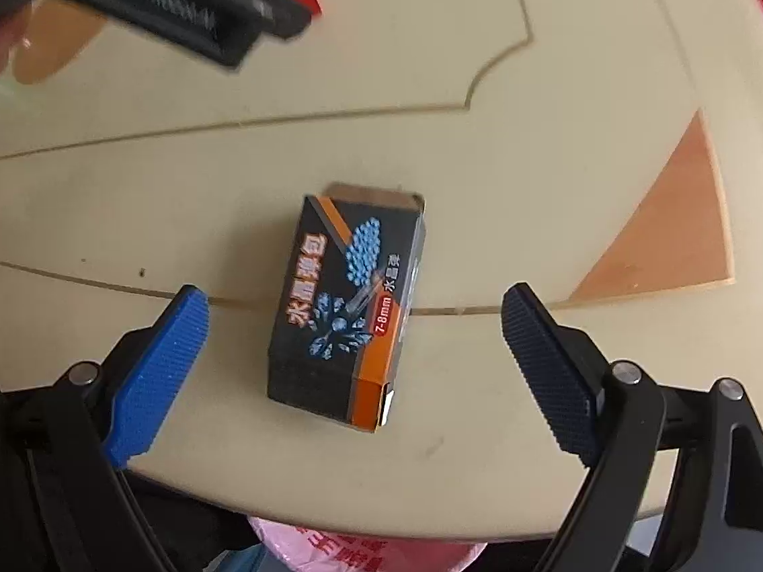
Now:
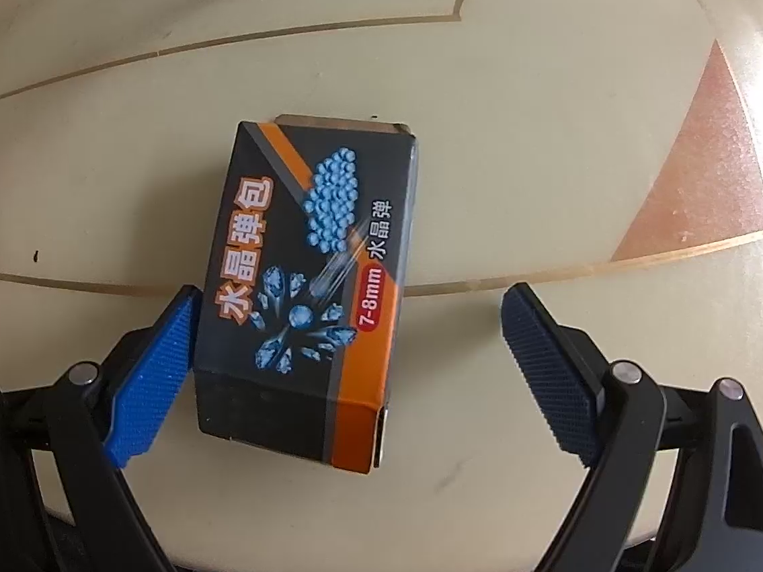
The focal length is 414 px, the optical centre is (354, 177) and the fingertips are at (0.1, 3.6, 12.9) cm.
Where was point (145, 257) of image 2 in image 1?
[233, 279]
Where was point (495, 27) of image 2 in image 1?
[496, 115]
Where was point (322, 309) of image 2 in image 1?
[353, 321]
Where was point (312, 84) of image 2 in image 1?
[355, 159]
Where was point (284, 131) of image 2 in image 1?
[334, 203]
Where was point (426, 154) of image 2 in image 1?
[435, 214]
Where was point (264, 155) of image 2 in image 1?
[321, 220]
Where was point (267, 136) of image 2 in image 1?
[323, 206]
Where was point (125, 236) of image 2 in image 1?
[217, 263]
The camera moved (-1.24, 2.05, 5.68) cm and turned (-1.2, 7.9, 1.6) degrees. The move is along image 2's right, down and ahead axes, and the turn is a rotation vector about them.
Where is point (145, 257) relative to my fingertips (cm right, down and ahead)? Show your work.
In image 1: (233, 279)
Lens distortion: too large to triangulate
Estimated depth ≈ 13.4 cm
Right of the camera ≈ -7.5 cm
Down from the camera ≈ 2.9 cm
Offset = (right, down, depth) - fingertips = (-7.5, 2.9, 13.4) - (0.1, 3.6, 12.9) = (-7.6, -0.7, 0.5) cm
Between the fingers? no
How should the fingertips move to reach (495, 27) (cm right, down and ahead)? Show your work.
In image 1: (496, 115)
Lens distortion: too large to triangulate
Estimated depth ≈ 14.6 cm
Right of the camera ≈ 5.4 cm
Down from the camera ≈ -5.8 cm
Offset = (right, down, depth) - fingertips = (5.4, -5.8, 14.6) - (0.1, 3.6, 12.9) = (5.3, -9.4, 1.7) cm
Between the fingers? no
